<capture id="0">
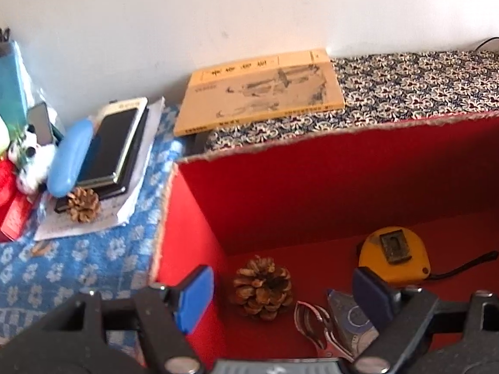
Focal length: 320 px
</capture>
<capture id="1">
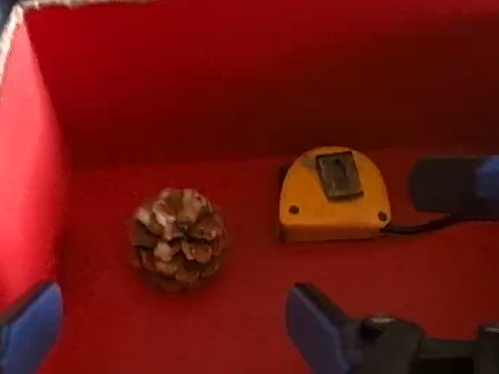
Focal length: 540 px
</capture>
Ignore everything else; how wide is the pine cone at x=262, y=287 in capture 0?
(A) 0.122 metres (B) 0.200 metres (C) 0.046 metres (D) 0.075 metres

C

